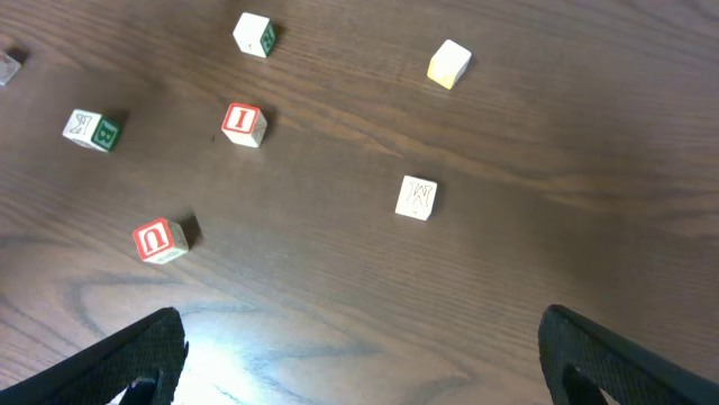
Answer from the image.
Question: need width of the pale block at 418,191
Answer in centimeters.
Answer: 3.0 cm

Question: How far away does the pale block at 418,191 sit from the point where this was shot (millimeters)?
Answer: 325 mm

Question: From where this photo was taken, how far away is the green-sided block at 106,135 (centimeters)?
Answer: 36.7 cm

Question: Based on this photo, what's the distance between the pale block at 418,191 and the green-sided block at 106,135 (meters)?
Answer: 0.318 m

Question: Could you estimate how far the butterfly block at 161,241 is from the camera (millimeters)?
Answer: 320 mm

